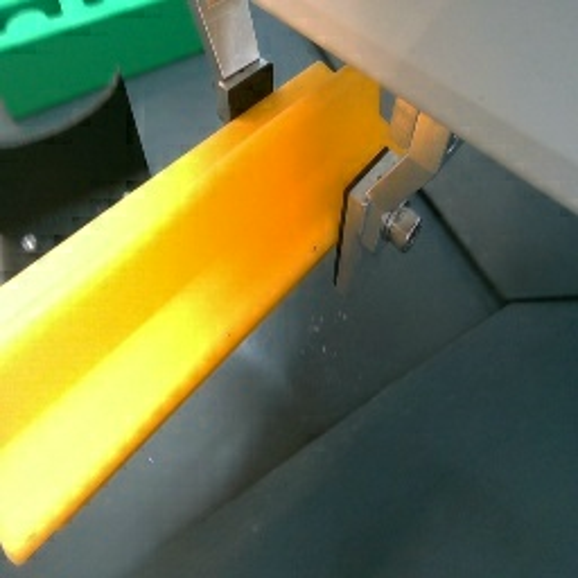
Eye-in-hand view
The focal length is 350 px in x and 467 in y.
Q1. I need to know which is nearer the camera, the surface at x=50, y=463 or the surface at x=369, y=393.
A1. The surface at x=50, y=463.

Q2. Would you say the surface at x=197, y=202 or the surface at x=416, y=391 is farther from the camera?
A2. The surface at x=416, y=391.

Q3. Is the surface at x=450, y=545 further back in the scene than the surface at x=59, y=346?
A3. Yes.

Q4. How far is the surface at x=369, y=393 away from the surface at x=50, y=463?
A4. 184 mm.

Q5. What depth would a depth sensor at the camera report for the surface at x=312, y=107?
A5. 149 mm.

